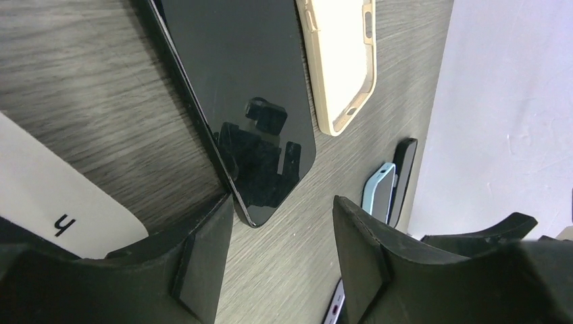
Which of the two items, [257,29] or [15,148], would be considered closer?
[15,148]

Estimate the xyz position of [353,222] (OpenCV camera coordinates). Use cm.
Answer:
(2.3, 2.1, 10.0)

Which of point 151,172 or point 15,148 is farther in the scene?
point 151,172

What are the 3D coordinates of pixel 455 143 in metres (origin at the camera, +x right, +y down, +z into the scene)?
(0.328, -0.038, 0.564)

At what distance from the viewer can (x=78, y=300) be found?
44 millimetres

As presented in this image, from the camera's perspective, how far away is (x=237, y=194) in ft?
0.475

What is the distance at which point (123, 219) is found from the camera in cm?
10.2

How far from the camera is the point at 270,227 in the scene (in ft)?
0.617

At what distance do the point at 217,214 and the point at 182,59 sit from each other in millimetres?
58

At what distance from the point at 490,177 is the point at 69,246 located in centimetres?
65.2

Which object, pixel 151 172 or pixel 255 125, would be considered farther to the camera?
pixel 255 125

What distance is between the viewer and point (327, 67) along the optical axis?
176 mm

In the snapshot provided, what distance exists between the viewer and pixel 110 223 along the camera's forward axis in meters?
0.099

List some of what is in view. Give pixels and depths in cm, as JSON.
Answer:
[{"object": "empty beige phone case", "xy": [338, 54], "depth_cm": 18.3}, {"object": "black phone", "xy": [236, 88], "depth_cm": 12.3}]

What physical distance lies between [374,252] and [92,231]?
8.9 centimetres

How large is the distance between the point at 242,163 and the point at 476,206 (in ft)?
2.022

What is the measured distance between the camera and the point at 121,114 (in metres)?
0.094

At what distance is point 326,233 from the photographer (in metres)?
0.268
